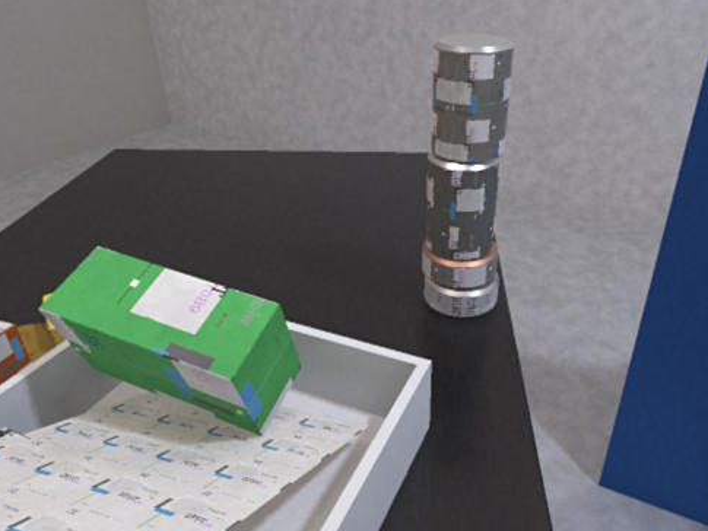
<question>The spot at (50, 377) is it farther from camera than the box at (178, 337)? Answer yes or no.</question>
<answer>yes</answer>
<question>depth from camera for the can at (470, 97)</question>
<answer>51.3cm</answer>
<question>Checking: how far is the spot at (171, 438) from my camera right now?</question>
<answer>43.5cm</answer>
<question>Estimate how far from the lens the spot at (41, 477) is.</question>
<answer>37.1cm</answer>
